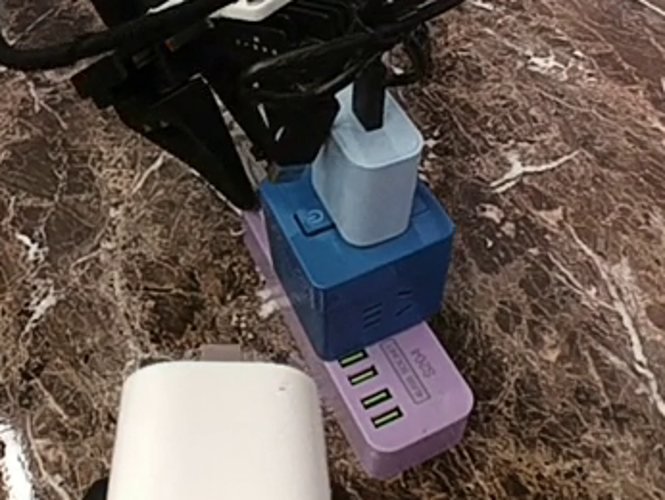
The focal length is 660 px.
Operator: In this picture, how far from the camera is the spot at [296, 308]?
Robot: 28.9 cm.
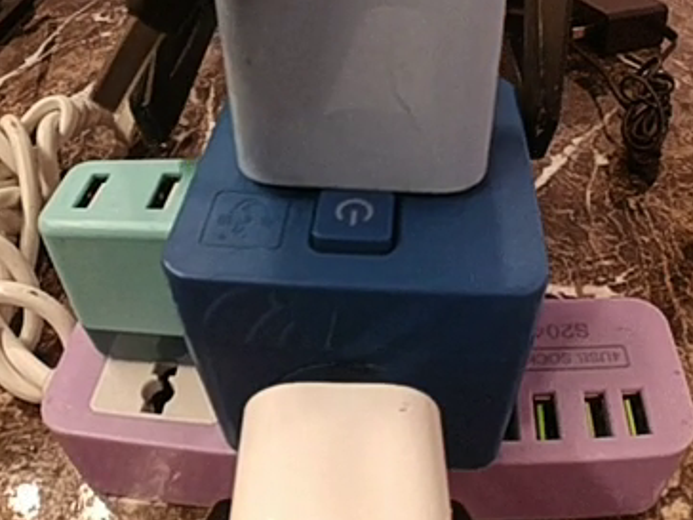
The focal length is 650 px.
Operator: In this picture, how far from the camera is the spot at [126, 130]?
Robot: 29.4 cm.
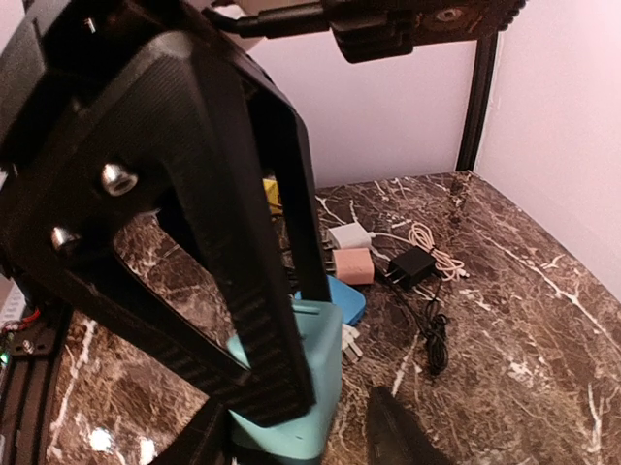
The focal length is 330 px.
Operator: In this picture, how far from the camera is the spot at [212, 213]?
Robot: 5.2 cm.
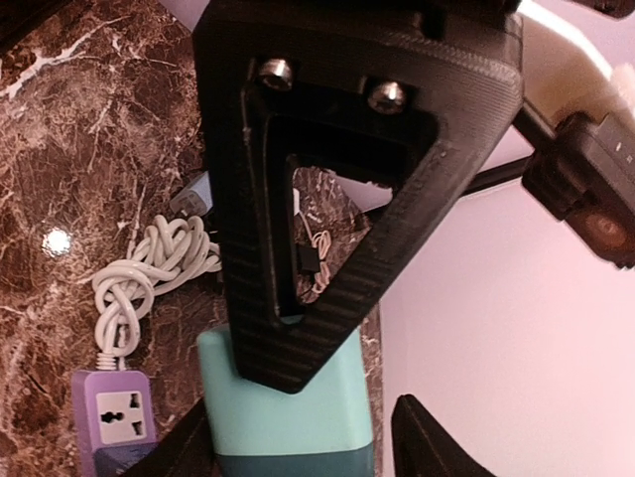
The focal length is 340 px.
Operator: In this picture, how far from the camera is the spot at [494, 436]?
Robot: 46.0 cm.
